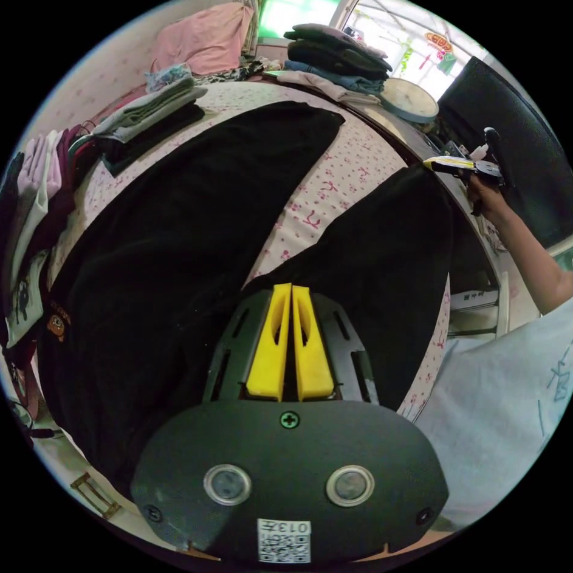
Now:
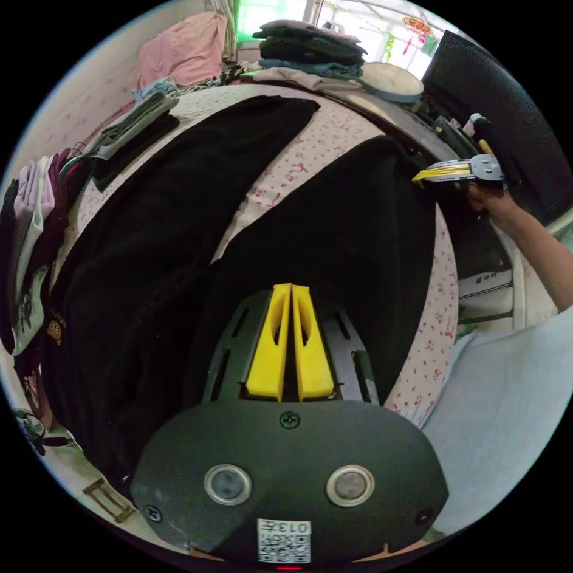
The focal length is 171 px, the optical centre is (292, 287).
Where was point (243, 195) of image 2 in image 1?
[282, 208]
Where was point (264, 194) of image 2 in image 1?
[299, 209]
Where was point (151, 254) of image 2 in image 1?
[188, 258]
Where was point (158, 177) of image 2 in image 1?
[187, 171]
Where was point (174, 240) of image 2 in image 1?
[213, 246]
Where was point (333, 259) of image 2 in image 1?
[360, 279]
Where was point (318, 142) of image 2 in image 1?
[344, 160]
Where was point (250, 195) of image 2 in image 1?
[287, 209]
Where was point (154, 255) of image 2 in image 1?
[191, 259]
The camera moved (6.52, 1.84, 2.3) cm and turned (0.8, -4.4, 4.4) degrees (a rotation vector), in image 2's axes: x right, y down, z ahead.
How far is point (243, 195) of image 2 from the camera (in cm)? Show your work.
Match in image 1: (282, 208)
Lens distortion: too large to triangulate
Depth ≈ 22.9 cm
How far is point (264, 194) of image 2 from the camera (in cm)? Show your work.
Match in image 1: (299, 209)
Lens distortion: too large to triangulate
Depth ≈ 23.8 cm
